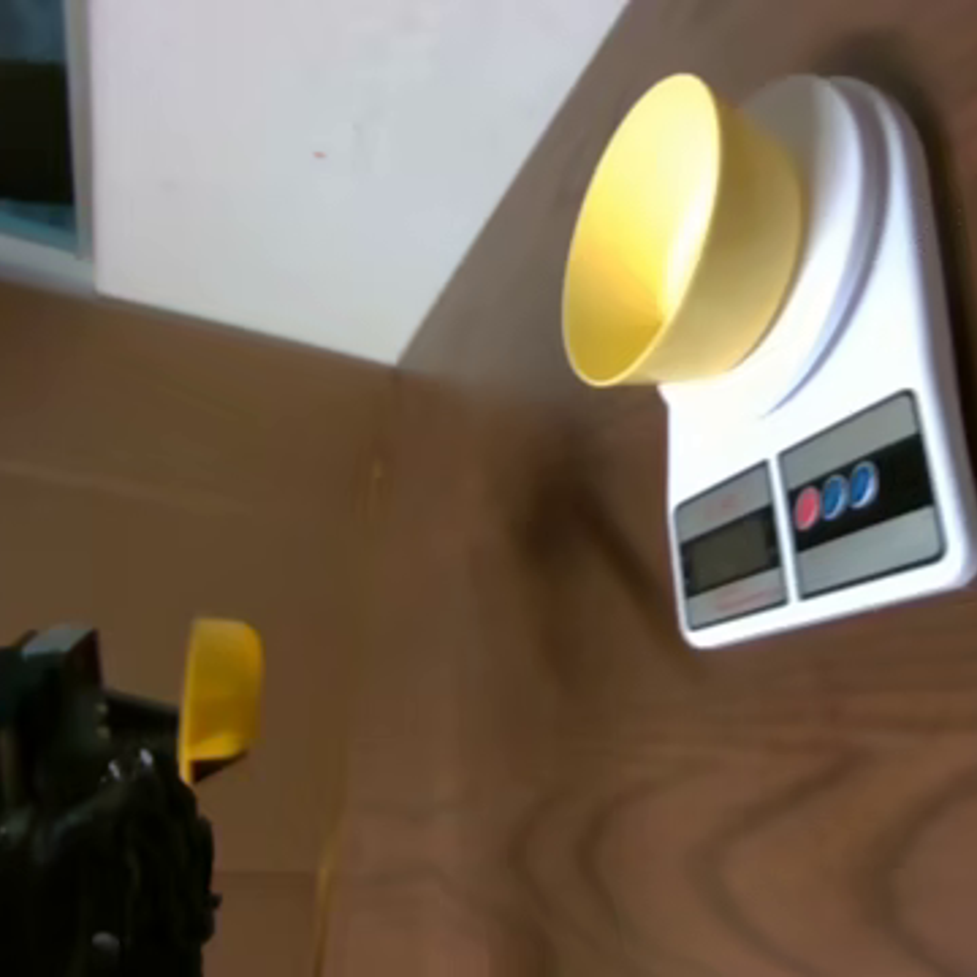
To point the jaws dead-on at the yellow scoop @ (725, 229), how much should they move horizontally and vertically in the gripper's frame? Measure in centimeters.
right 3.8; up 2.7
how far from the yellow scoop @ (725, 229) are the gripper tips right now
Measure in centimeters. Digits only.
23.1
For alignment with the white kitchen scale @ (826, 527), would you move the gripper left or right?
right
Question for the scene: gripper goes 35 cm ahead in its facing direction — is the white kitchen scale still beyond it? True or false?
false
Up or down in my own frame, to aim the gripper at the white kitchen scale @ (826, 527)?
down
